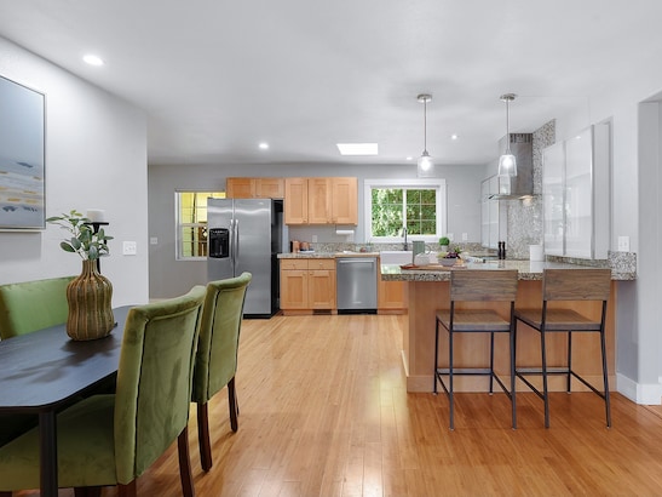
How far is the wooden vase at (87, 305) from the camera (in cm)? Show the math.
Endpoints: (91, 259), (91, 340)
Physical span ≈ 37.5 cm
Span in pixels = 340 - 259 = 81 px
Focal length ≈ 380 px
Distance = focal length × physical span / span in pixels = 380 × 37.5 / 81 = 175.9 cm
